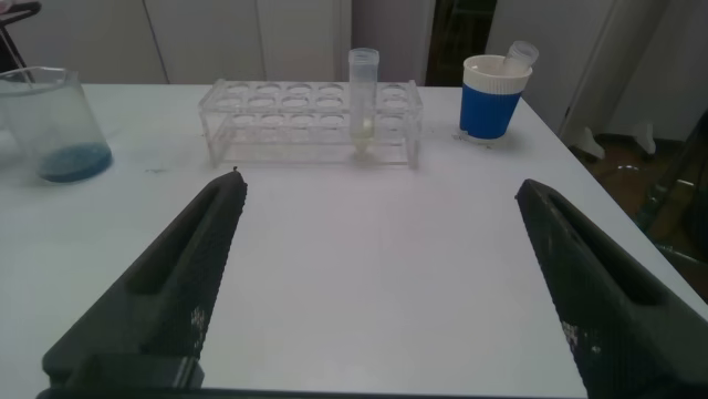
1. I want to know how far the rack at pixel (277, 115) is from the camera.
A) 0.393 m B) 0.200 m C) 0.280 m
A
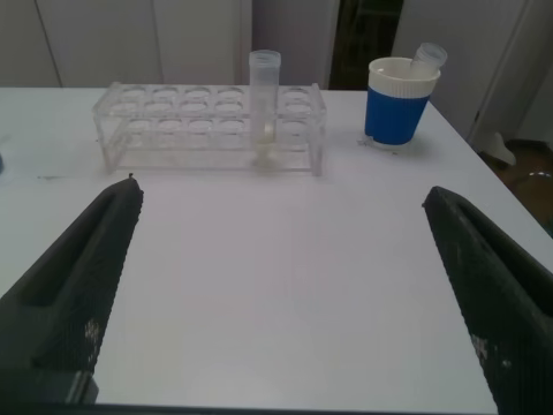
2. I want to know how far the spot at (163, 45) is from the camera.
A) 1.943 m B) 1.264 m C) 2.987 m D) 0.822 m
B
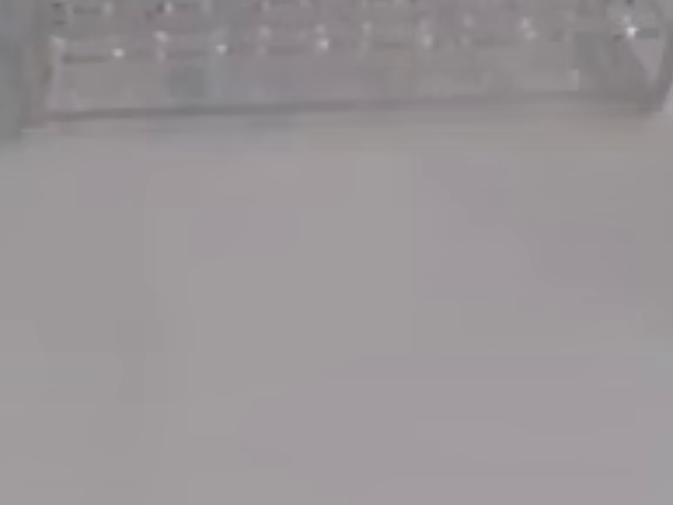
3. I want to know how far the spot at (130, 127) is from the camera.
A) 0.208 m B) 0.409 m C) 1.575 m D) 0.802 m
B
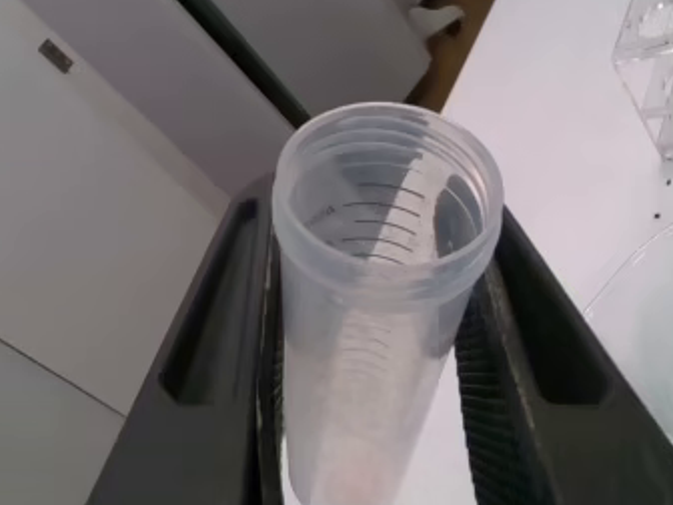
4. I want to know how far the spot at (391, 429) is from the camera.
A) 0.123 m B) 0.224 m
A
